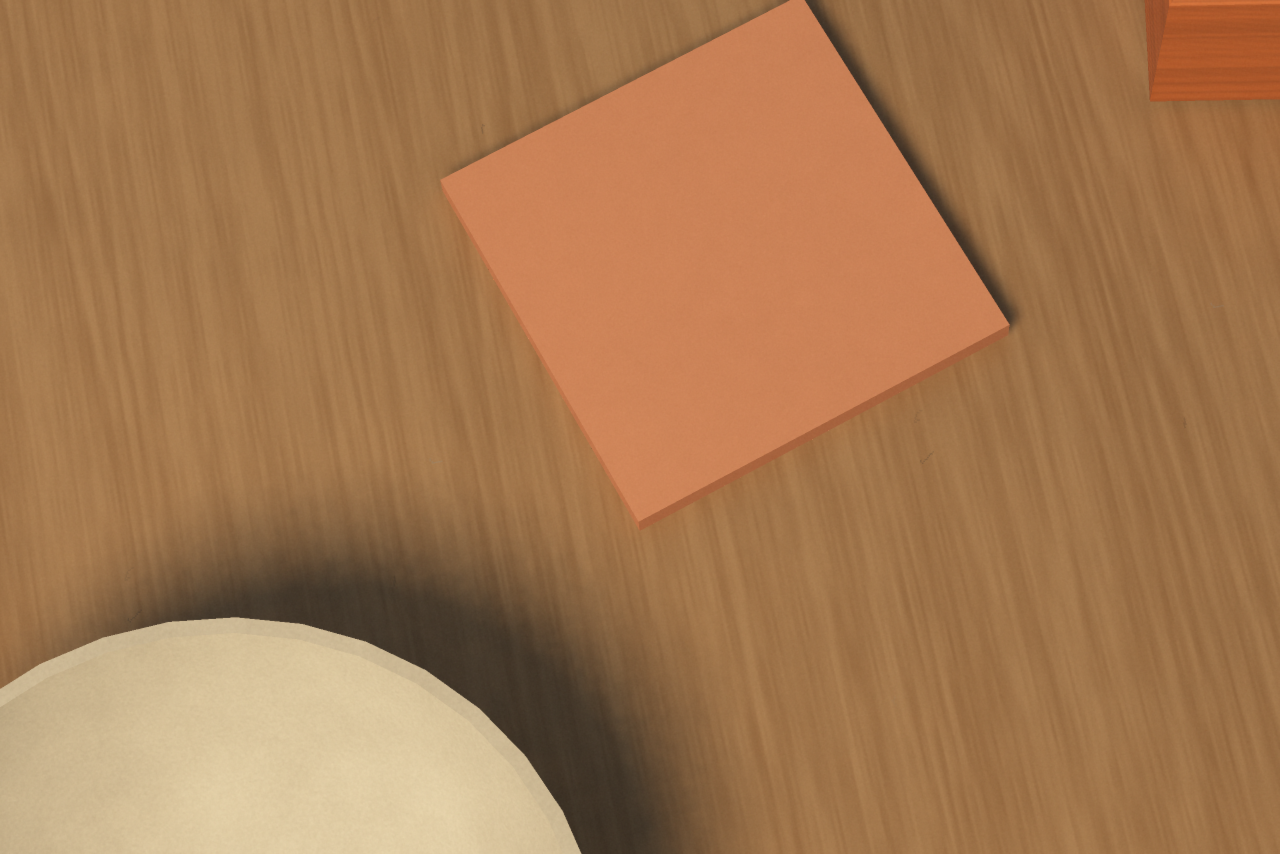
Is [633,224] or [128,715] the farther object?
[633,224]

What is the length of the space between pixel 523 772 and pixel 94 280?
0.153m

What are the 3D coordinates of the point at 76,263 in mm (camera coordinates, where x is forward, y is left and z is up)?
(764, 115, 33)

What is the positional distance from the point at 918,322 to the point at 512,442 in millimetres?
84

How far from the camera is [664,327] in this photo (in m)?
0.748

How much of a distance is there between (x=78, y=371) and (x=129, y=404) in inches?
0.51

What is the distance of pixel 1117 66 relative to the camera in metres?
0.770

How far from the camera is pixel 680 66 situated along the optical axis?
767mm

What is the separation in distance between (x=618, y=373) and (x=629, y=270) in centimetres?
2.2

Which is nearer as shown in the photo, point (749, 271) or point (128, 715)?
point (128, 715)

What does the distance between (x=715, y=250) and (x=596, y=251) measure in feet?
0.078

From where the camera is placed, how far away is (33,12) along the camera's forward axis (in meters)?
0.784

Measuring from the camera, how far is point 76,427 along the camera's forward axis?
752 millimetres

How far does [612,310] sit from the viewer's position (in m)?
0.750

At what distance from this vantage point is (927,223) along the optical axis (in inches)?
29.65

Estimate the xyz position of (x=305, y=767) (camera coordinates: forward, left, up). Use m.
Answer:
(0.709, 0.063, -0.064)

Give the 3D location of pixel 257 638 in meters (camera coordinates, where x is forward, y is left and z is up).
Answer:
(0.691, 0.070, -0.039)

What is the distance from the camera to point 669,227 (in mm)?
755

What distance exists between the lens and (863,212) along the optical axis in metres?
0.755

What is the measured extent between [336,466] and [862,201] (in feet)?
0.387
